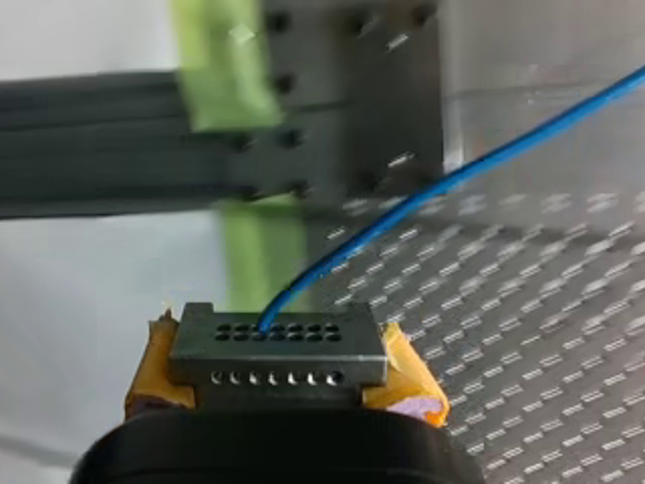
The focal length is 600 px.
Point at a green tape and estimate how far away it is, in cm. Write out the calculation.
Position in the image: (226, 85)
Edges: (180, 68), (266, 59)
Span in pixels = √((266 - 180)² + (68 - 59)²) = 86 px
True span ≈ 4.8 cm
Depth = focal length · true span / span in pixels = 600 · 4.8 / 86 = 33.5 cm
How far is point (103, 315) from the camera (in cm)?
41.3
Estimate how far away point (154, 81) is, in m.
0.347
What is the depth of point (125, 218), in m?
0.382
